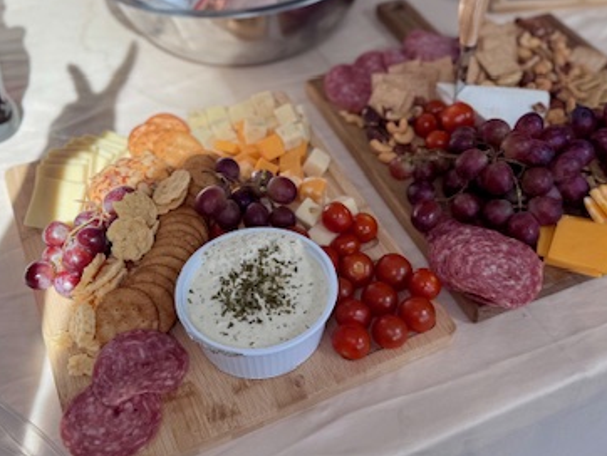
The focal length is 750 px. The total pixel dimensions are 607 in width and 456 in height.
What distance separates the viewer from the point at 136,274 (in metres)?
0.84

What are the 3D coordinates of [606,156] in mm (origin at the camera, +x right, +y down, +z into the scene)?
(386, -91, 952)

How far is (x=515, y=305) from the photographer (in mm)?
820

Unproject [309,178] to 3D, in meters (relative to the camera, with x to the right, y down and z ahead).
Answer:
(0.01, -0.06, 0.97)

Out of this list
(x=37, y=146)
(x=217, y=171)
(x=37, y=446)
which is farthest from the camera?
(x=37, y=146)

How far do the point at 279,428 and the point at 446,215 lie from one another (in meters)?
0.33

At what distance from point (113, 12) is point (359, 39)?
0.45m

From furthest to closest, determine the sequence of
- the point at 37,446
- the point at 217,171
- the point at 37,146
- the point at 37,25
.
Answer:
the point at 37,25 > the point at 37,146 > the point at 217,171 > the point at 37,446

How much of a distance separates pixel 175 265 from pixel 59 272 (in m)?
0.13

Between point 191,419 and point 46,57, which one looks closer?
point 191,419

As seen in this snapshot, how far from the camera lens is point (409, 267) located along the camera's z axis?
0.85 m

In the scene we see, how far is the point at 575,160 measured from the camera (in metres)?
0.92

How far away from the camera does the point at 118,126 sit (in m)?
1.14

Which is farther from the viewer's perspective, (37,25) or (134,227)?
(37,25)

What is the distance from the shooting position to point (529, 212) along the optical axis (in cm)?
88

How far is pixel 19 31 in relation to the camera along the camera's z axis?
4.36 ft

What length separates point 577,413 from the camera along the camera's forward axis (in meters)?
0.84

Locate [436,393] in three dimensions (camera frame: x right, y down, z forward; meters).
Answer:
(0.14, 0.17, 0.79)

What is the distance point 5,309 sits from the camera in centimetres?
89

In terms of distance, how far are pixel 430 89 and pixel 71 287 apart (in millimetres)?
575

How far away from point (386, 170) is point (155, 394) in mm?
437

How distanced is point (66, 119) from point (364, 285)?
58 cm

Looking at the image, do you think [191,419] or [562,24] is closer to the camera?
[191,419]
